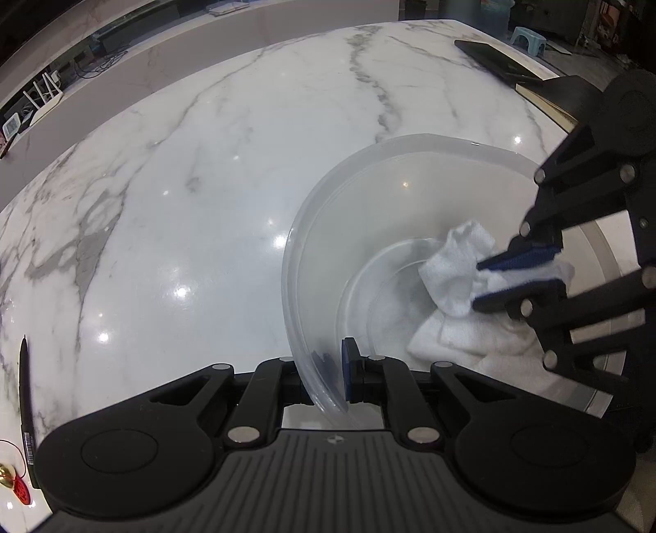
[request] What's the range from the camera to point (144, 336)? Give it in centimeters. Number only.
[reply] 17.5
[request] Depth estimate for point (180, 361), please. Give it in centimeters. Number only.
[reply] 16.7
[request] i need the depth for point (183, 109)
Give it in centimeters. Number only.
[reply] 30.5
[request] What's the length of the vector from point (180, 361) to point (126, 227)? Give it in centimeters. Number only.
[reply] 13.9
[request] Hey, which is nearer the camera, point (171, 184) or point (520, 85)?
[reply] point (171, 184)
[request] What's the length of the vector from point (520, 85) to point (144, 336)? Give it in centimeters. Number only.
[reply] 49.4
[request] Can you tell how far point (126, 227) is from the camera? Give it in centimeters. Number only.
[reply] 22.1
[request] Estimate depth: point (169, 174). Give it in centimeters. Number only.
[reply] 24.8
